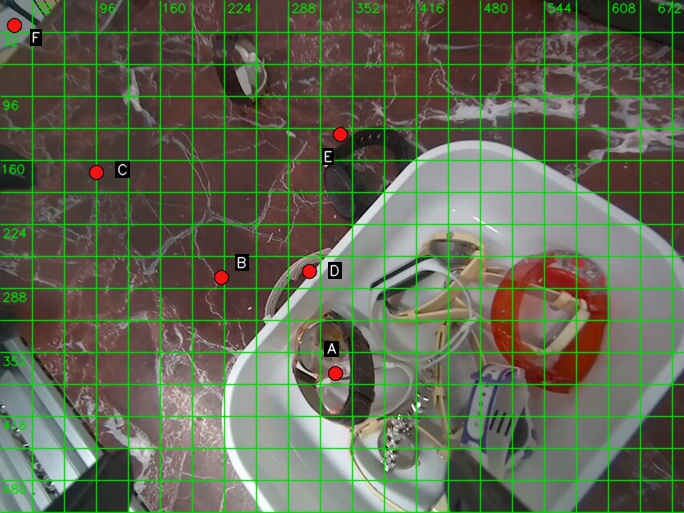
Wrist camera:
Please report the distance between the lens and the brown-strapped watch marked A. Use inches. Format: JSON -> {"answer_in": 9.3}
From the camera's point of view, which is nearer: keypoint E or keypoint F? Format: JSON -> {"answer": "keypoint E"}
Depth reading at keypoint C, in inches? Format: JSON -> {"answer_in": 13.3}
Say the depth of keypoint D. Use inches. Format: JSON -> {"answer_in": 11.4}
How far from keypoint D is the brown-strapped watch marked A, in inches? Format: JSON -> {"answer_in": 3.4}
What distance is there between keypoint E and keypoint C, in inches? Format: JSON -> {"answer_in": 10.3}
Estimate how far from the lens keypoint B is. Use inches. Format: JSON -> {"answer_in": 11.5}
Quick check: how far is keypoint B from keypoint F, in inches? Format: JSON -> {"answer_in": 21.1}
